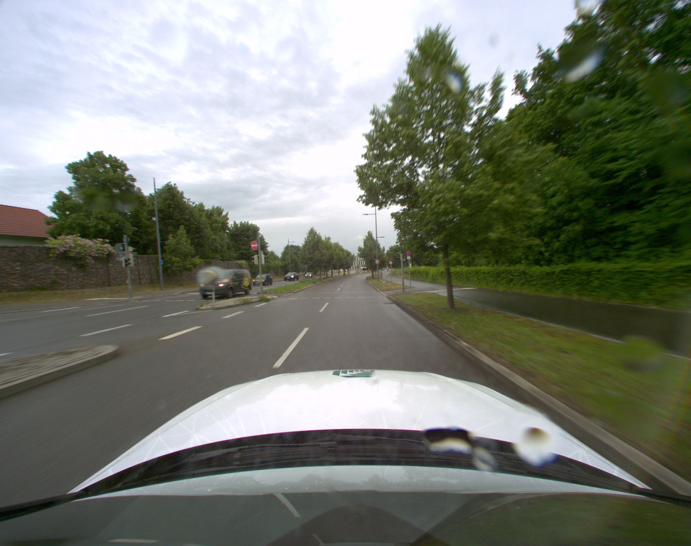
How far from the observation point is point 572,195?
37.8ft

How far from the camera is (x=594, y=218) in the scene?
11.0 m

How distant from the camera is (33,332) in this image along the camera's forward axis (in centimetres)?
767

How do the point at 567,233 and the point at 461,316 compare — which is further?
the point at 567,233

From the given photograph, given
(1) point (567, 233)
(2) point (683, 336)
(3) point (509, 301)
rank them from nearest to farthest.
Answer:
1. (2) point (683, 336)
2. (3) point (509, 301)
3. (1) point (567, 233)

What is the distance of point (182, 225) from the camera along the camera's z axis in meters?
33.8

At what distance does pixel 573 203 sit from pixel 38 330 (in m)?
19.9

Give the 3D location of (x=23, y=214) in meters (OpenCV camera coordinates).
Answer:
(-37.06, -6.35, 29.29)

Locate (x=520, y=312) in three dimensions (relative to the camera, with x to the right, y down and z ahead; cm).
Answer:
(512, 122, 777)

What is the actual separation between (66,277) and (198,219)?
19.4m

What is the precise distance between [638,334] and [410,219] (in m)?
5.68

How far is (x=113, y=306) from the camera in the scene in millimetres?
13470

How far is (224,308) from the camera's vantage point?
1191cm

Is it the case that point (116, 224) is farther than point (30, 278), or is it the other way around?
point (116, 224)

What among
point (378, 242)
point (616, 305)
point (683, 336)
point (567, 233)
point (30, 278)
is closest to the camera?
point (683, 336)

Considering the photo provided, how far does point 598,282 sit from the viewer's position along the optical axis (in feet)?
29.1

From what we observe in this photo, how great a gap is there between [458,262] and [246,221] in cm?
5739

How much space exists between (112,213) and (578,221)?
37.0 m

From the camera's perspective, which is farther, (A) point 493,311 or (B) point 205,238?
(B) point 205,238

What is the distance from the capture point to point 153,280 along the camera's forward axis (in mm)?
25815

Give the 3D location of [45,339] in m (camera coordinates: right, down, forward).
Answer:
(-8.16, 1.79, 6.92)

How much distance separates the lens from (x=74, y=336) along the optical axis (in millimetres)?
7064

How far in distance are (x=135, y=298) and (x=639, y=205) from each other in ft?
91.8
